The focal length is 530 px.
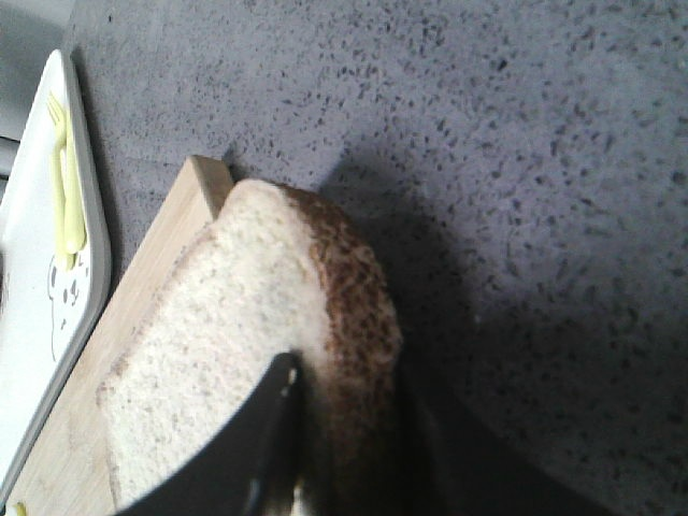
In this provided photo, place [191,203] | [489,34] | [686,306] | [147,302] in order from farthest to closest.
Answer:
[147,302] > [191,203] > [489,34] > [686,306]

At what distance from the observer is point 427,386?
3.69 inches

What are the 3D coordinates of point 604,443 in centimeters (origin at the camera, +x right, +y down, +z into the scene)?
(5.0, 3.8, 10.2)

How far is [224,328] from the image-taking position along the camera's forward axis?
0.466 ft

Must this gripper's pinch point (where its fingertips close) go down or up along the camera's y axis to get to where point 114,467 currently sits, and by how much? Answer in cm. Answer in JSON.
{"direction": "down", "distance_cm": 4.6}

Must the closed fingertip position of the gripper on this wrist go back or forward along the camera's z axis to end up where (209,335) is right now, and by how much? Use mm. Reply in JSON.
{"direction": "forward", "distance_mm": 33}

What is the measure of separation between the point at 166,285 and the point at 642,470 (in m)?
0.137

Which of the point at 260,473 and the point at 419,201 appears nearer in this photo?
the point at 260,473

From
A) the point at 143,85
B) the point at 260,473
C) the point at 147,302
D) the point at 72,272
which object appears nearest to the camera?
the point at 260,473

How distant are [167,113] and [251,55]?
82 millimetres

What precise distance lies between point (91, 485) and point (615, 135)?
0.263 metres

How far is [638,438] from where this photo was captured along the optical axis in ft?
0.321

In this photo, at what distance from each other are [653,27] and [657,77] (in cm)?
1.1

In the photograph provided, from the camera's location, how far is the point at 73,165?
377 millimetres

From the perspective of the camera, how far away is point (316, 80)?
186mm

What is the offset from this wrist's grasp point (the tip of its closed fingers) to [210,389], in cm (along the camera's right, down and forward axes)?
(-3.9, 0.8, 3.2)

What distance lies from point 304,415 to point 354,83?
4.34 inches

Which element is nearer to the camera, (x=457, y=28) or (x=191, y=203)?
(x=457, y=28)

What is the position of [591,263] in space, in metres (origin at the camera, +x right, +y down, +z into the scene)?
(0.051, 0.004, 0.108)

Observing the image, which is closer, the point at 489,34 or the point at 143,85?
the point at 489,34

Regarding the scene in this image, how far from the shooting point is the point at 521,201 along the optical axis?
12.1cm

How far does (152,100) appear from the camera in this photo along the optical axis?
302 millimetres

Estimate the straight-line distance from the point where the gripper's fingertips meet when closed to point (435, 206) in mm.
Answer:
53

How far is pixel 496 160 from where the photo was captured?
0.418 ft

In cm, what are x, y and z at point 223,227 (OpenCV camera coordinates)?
(-3.2, -0.5, 14.4)

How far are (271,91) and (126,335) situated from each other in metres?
0.128

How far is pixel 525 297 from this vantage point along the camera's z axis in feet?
0.386
